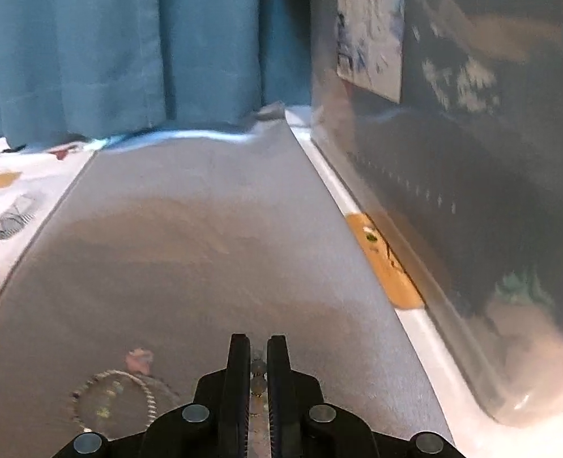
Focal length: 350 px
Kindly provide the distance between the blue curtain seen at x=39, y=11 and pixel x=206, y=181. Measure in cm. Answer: I'd say 43.1 centimeters.
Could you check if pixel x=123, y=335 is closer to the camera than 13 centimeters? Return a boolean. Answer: false
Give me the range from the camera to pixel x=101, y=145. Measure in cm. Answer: It's roughly 54.3 centimeters from the lens.
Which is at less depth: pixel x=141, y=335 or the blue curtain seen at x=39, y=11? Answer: Pixel x=141, y=335, it seems.
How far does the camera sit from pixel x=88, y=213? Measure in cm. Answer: The camera is 35.8 centimeters from pixel x=88, y=213.
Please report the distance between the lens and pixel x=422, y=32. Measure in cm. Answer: Depth: 21.1 centimeters.
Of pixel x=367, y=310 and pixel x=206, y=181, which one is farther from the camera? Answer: The farther one is pixel x=206, y=181.
